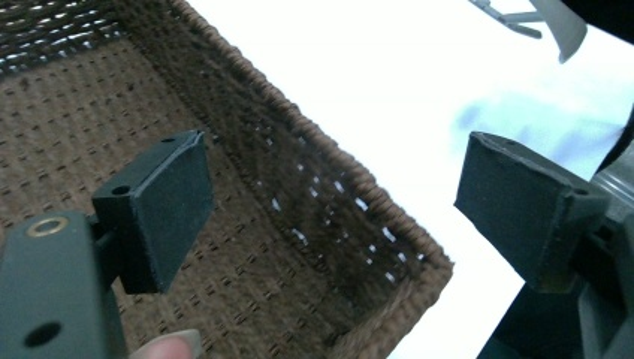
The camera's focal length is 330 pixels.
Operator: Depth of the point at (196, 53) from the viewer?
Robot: The image puts the point at (196, 53) at a depth of 20.8 centimetres.
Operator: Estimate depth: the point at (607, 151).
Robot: The point at (607, 151) lies at roughly 34.6 centimetres from the camera.
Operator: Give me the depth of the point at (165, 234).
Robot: From where the picture was taken, the point at (165, 234) is about 7.7 centimetres away.
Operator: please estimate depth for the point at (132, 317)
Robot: From the lens, the point at (132, 317) is about 19.8 centimetres away.
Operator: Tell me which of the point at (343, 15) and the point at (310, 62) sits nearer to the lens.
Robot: Comparing the point at (343, 15) with the point at (310, 62), the nearer to the camera is the point at (310, 62).
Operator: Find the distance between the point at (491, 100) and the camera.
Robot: From where the picture was taken, the point at (491, 100) is about 36.7 centimetres away.
